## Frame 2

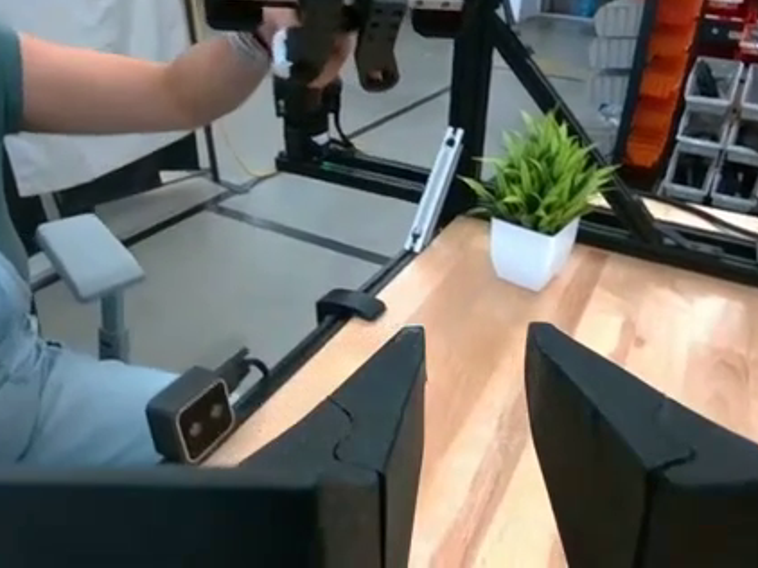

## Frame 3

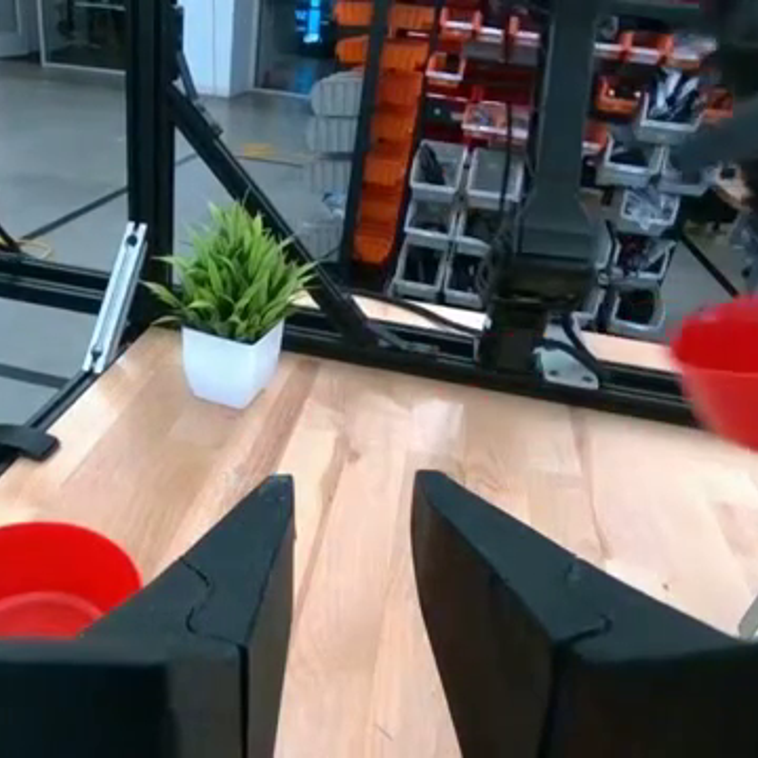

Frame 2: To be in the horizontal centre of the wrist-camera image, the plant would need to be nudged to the left.
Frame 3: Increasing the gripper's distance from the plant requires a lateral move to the right.
